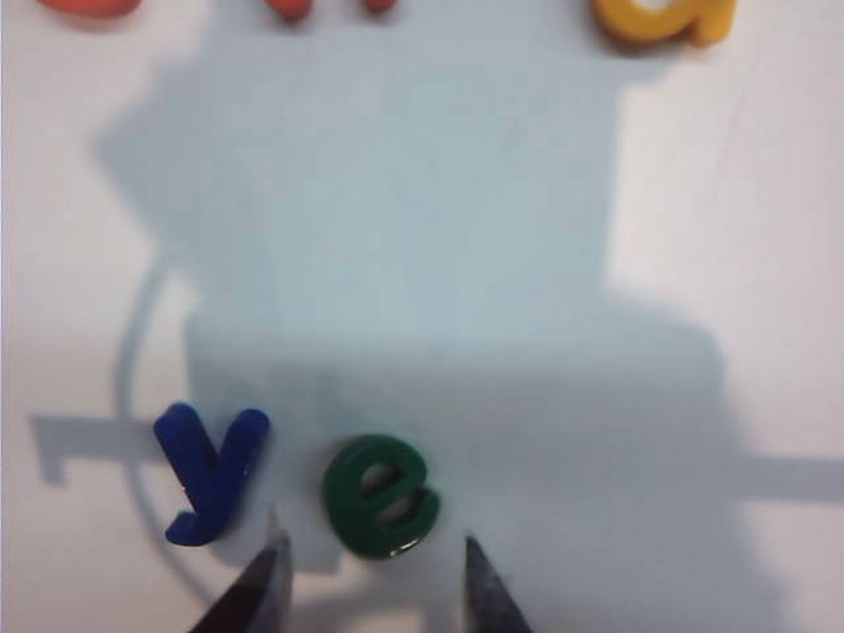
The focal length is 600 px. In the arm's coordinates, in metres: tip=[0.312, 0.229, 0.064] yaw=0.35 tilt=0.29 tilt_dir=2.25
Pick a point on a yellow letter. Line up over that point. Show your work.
Yellow letter: at (707, 19)
Spot straight below the gripper: (402, 455)
Gap right in the picture ≈ 0.049 m
Gap up in the picture ≈ 0.081 m
Picture right, in the arm's axes = (cos(yaw), sin(yaw)) = (cos(0.35), sin(0.35)) = (0.939, 0.343)
Picture up, in the arm's axes = (-sin(yaw), cos(yaw)) = (-0.343, 0.939)
Move = gap right * picture right + gap up * picture up = 0.049 * (0.939, 0.343) + 0.081 * (-0.343, 0.939) = (0.018, 0.093) m
Goal = tip + move = (0.312, 0.229) + (0.018, 0.093) = (0.330, 0.322) m
Length of the move = sqrt(0.018^2 + 0.093^2) = 0.095 m
Lined up to begin with (within 0.02 m)? 0.095 >= 0.02, so no
